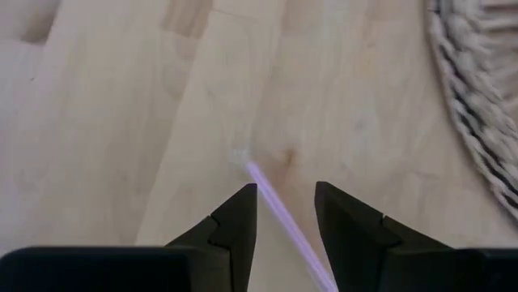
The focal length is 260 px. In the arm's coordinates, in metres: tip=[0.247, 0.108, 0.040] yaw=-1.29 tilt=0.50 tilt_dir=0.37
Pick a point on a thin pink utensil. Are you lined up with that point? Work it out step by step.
Thin pink utensil: at (279, 211)
Where the gripper would land: (281, 191)
Error right in the image ≈ -0.001 m
Error up in the image ≈ -0.011 m
Image right, in the arm's axes = (cos(yaw), sin(yaw)) = (cos(-1.29), sin(-1.29)) = (0.277, -0.961)
Image up, in the arm's axes = (-sin(yaw), cos(yaw)) = (0.961, 0.277)
Move = error right × image right + error up × image up = -0.001 × (0.277, -0.961) + (-0.011) × (0.961, 0.277) = (-0.011, -0.002) m
New position = tip + move = (0.247, 0.108) + (-0.011, -0.002) = (0.236, 0.106) m
Distance to move = √((-0.011)² + (-0.002)²) = 0.011 m
Lined up (within 0.02 m)? 0.011 < 0.02, so yes
